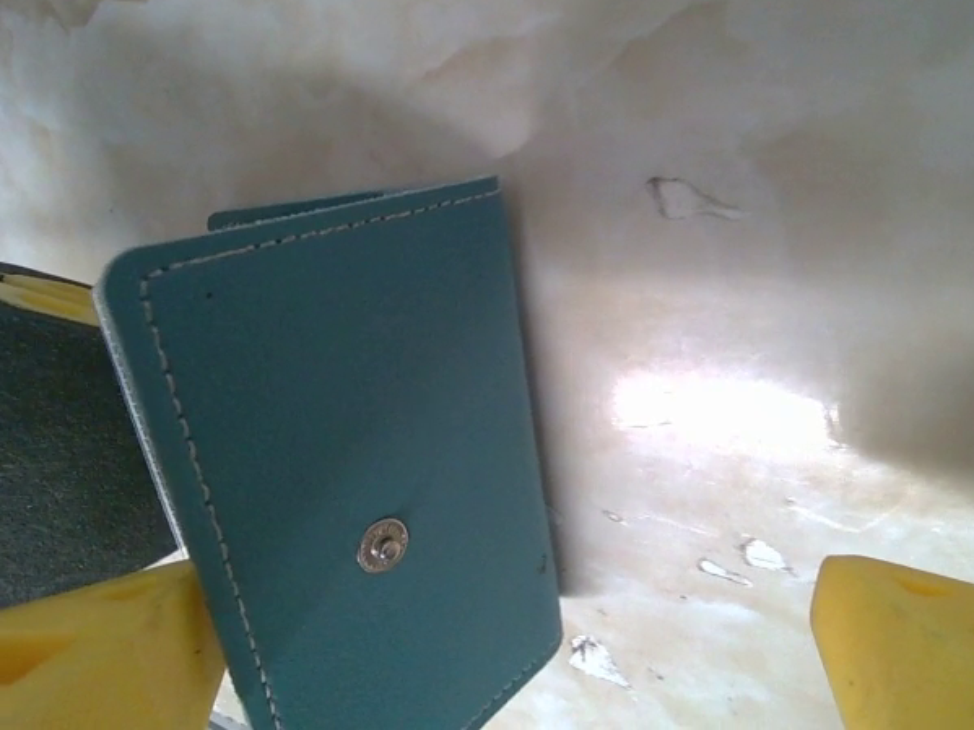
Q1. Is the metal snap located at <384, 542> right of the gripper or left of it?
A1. Going by the photo, left.

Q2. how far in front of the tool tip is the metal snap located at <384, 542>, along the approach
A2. Roughly 12 mm ahead of the tips.

